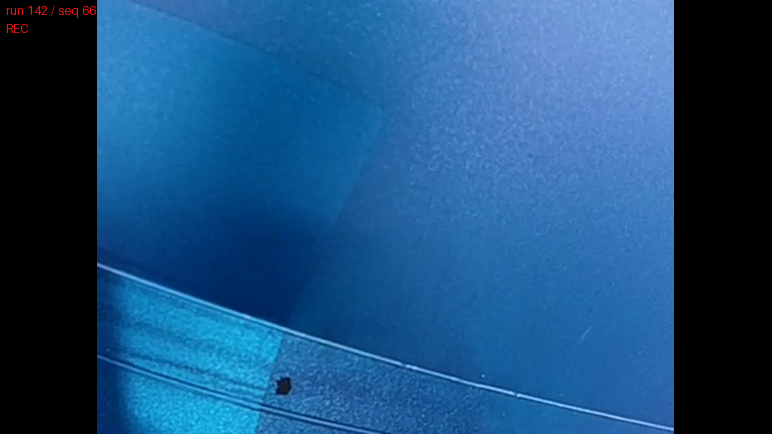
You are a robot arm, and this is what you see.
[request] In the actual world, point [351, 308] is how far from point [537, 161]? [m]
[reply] Straight line: 0.052 meters.
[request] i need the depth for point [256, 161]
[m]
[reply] Maybe 0.082 meters.
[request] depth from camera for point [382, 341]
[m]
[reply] 0.111 meters.
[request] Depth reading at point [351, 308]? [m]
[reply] 0.105 meters or so.
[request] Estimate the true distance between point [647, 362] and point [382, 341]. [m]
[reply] About 0.091 meters.
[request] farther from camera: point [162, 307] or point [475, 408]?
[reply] Point [475, 408] is the farther one.
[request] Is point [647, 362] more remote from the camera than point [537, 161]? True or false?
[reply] true
